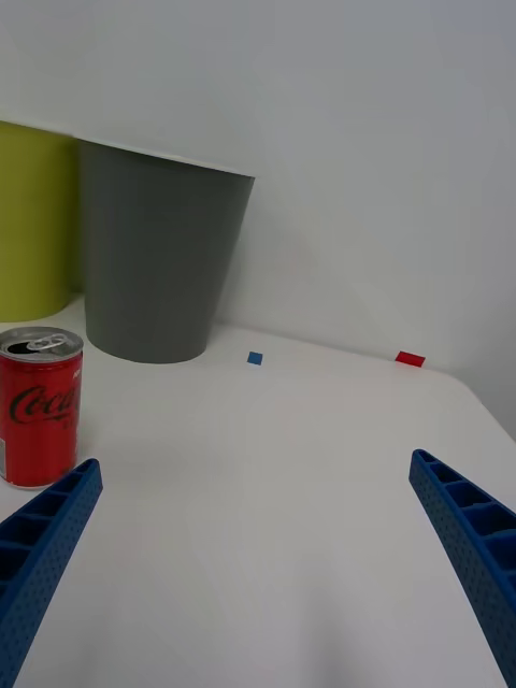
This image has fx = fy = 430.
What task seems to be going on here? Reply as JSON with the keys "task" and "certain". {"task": "possibly picking up items from the table and sorting them into bins", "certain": false}
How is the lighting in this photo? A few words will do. Soft and even, slightly dim
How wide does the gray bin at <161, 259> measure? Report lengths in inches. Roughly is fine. 6in
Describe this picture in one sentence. A blue two-fingered gripper is open over a white table that holds a red Coca-Cola can, a gray bin, a yellow-green bin, a small blue block and a small red block.
